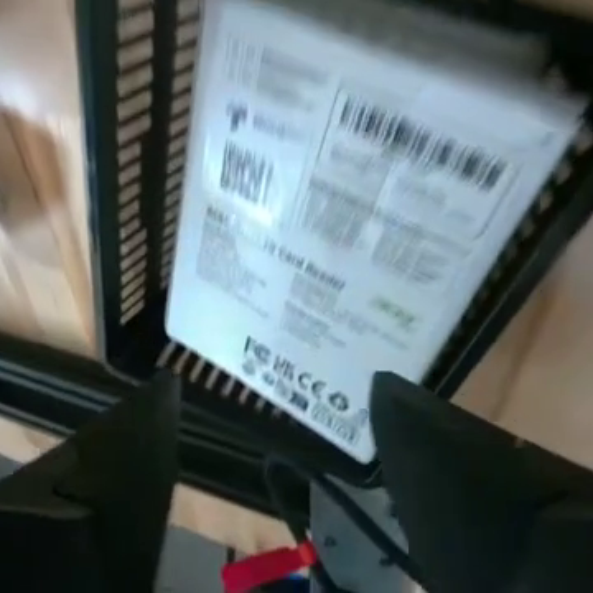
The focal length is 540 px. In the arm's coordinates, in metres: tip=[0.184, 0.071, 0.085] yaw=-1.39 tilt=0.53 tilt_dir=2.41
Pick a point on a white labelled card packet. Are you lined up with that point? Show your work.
White labelled card packet: at (373, 247)
Going straight down, the gripper lands at: (347, 262)
Offset right in the picture ≈ 0.006 m
Offset up in the picture ≈ 0.007 m
Picture right, in the arm's axes = (cos(yaw), sin(yaw)) = (cos(-1.39), sin(-1.39)) = (0.180, -0.984)
Picture up, in the arm's axes = (-sin(yaw), cos(yaw)) = (0.984, 0.180)
Move = offset right × picture right + offset up × picture up = 0.006 × (0.180, -0.984) + 0.007 × (0.984, 0.180) = (0.008, -0.005) m
Goal = tip + move = (0.184, 0.071) + (0.008, -0.005) = (0.192, 0.066) m
Length of the move = √(0.008² + (-0.005)²) = 0.009 m
Lined up (within 0.02 m)? 0.009 < 0.02, so yes
